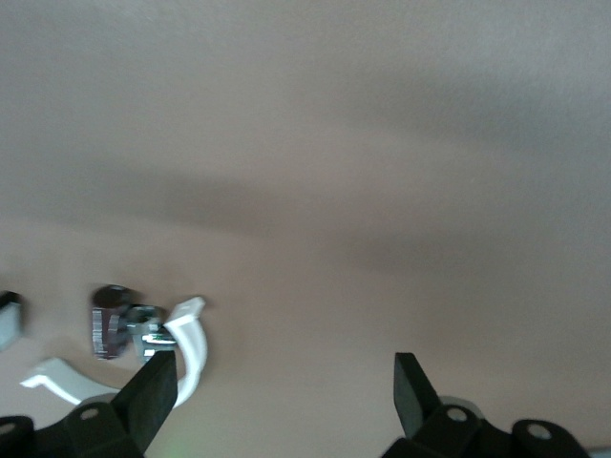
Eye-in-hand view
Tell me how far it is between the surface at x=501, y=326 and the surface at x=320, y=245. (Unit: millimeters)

182 mm.

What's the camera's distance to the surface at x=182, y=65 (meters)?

0.233 m.

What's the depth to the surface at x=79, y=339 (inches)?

13.6 in.

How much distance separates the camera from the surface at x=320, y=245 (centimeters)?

29.1 cm.

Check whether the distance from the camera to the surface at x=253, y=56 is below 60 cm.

Yes.

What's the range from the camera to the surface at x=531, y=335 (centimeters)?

33.1 cm.

